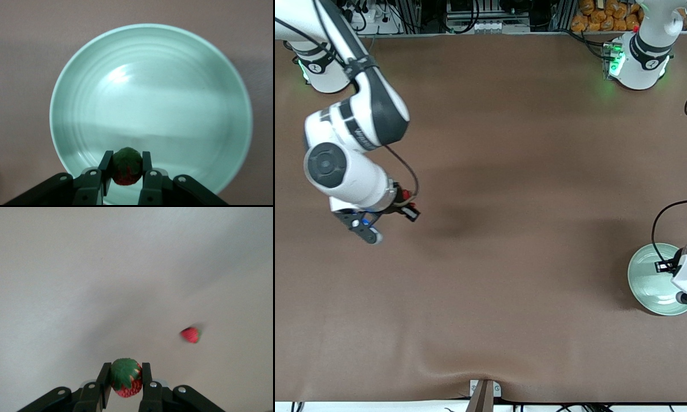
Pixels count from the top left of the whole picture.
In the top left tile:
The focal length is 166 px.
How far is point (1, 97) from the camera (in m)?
0.202
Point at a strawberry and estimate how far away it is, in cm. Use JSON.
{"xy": [127, 168], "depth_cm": 13.2}
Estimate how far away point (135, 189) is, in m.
0.197
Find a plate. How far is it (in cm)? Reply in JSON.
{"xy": [170, 98], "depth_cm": 17.6}
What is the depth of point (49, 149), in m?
0.210
